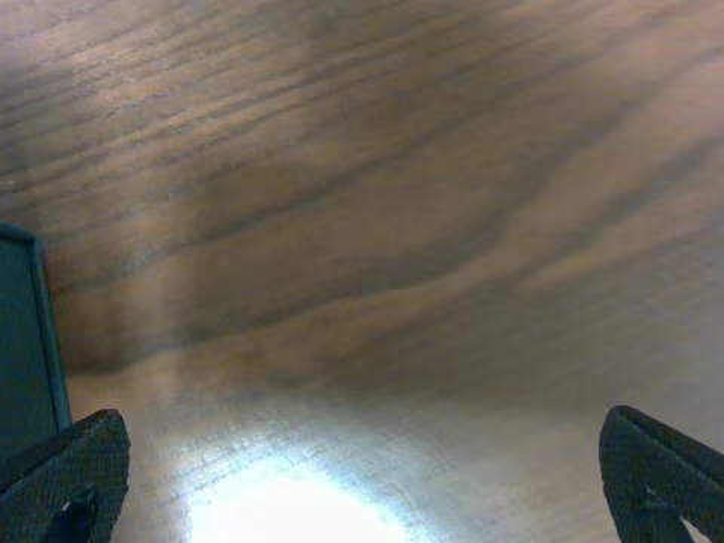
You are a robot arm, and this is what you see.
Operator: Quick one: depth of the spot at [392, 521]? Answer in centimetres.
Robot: The camera is 13.9 centimetres from the spot at [392, 521].
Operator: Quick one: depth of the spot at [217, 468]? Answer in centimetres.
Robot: The camera is 14.1 centimetres from the spot at [217, 468].
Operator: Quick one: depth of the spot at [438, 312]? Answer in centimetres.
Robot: The camera is 14.6 centimetres from the spot at [438, 312].
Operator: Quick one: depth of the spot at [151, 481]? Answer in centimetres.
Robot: The camera is 14.0 centimetres from the spot at [151, 481].
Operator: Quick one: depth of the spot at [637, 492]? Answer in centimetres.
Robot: The camera is 8.1 centimetres from the spot at [637, 492].
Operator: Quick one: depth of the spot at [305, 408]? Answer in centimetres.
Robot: The camera is 14.3 centimetres from the spot at [305, 408].
